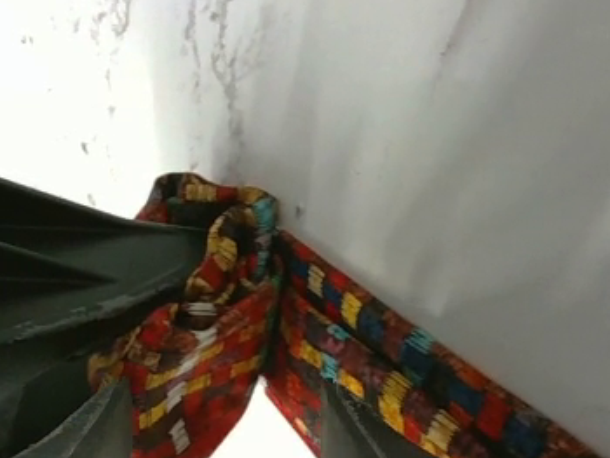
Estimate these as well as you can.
Query: Which has more distance from the camera: point <549, 91> or point <375, 251>?
Result: point <375, 251>
Query: Which sits further from the lens, point <542, 100> or point <117, 291>?
Result: point <117, 291>
Query: What distance separates point <117, 291> from point <542, 100>? Answer in cm.
Result: around 10.0 cm
Query: Need depth of point <13, 208> from the camera. Answer in cm.
Result: around 17.1 cm
Query: What's the depth to point <420, 195>? Answer in cm.
Result: around 13.8 cm
Query: What's the camera's distance to point <401, 141>? Answer in cm.
Result: around 13.9 cm
Query: For the log: distance between point <549, 91> and point <13, 208>? Answer in cm.
Result: around 12.8 cm
